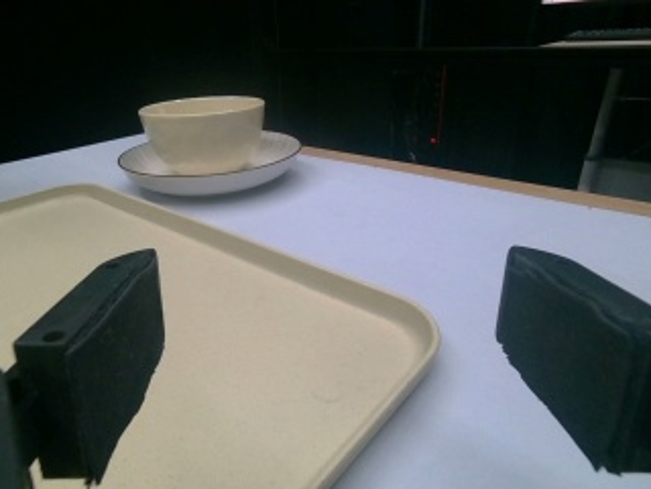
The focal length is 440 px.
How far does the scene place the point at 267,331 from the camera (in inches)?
8.40

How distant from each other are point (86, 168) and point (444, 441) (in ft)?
1.599

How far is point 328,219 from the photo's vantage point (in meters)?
0.347

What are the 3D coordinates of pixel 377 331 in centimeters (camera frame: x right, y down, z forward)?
(2.4, 4.1, 21.3)

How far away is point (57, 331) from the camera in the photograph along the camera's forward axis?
0.061 metres

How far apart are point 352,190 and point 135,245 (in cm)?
19.5

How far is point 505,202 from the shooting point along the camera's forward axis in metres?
0.374

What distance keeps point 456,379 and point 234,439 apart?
9.4 cm

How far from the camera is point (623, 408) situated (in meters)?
0.071

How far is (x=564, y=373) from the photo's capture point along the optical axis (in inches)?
3.24

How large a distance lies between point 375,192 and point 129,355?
0.341m

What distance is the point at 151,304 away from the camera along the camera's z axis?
0.087m

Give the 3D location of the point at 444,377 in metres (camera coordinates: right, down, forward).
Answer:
(0.050, 0.056, 0.190)

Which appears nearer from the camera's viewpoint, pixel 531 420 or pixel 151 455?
pixel 151 455

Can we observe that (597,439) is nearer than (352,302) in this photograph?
Yes

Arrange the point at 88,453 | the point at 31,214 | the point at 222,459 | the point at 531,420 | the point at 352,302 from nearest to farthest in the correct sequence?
the point at 88,453 < the point at 222,459 < the point at 531,420 < the point at 352,302 < the point at 31,214

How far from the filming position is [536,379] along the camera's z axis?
0.299 feet
